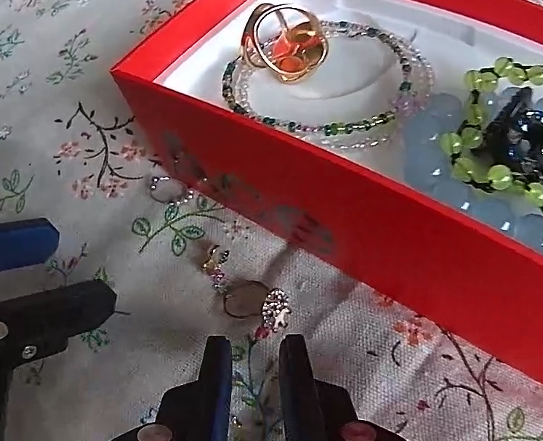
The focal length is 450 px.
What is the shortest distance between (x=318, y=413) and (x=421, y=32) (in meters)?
0.13

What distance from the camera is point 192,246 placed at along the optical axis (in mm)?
155

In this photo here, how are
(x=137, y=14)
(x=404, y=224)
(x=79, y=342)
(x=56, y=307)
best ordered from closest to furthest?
(x=404, y=224)
(x=56, y=307)
(x=79, y=342)
(x=137, y=14)

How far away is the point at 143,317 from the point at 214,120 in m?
0.07

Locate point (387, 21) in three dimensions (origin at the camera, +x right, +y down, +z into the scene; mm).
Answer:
(42, -72, 147)

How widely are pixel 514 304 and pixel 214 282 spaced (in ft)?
0.31

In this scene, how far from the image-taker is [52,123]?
0.624 ft

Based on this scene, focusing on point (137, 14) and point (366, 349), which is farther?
point (137, 14)

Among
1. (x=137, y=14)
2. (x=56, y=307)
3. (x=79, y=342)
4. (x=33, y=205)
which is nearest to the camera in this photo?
(x=56, y=307)

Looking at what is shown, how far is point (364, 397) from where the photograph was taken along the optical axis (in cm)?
11.4

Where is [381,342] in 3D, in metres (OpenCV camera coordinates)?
(0.032, 0.035, 0.123)

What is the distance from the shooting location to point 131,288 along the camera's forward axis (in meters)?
0.15

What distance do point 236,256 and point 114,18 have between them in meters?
0.18

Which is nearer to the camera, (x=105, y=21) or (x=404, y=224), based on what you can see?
(x=404, y=224)

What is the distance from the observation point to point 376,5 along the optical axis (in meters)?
0.15

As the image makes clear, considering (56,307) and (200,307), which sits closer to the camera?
(56,307)

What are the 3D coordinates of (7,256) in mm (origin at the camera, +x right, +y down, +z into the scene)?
(-95, 12, 142)

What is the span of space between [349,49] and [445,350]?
10.5 cm

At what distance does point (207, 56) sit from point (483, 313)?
0.12 meters

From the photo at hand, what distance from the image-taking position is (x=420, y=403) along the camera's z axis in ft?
0.36

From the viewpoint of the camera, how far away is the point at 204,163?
0.460ft

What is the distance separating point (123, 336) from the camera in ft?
0.46

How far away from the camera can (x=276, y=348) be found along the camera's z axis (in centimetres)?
13.2
